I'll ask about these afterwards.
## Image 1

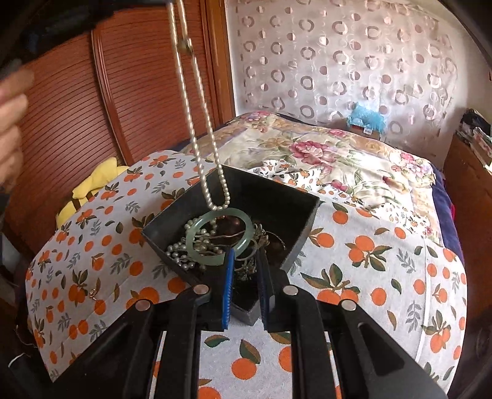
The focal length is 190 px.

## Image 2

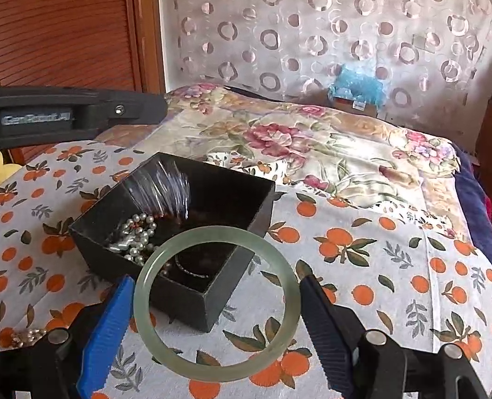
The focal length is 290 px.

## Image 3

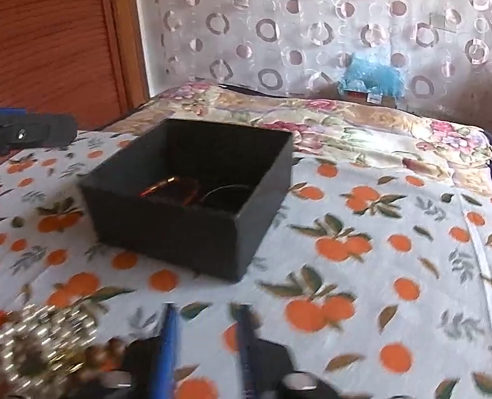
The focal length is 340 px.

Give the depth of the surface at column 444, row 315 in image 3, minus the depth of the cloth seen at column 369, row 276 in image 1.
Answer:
2.7 cm
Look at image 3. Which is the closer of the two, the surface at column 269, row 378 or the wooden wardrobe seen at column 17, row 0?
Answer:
the surface at column 269, row 378
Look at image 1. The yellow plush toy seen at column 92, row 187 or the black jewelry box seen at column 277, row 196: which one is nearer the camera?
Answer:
the black jewelry box
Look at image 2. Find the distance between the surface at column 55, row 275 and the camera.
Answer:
about 22.1 cm
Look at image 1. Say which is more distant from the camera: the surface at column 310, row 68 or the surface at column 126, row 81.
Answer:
the surface at column 310, row 68
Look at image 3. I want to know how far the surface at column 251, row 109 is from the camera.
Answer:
about 133.2 cm
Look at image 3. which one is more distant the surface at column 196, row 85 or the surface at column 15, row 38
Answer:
the surface at column 196, row 85
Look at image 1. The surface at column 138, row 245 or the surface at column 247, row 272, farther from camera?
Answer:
the surface at column 138, row 245
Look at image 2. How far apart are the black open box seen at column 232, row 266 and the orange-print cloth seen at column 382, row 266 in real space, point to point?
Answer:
about 15.1 cm
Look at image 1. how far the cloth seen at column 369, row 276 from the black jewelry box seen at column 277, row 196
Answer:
about 13.7 cm
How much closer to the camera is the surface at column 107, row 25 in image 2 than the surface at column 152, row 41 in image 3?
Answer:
120.7 cm
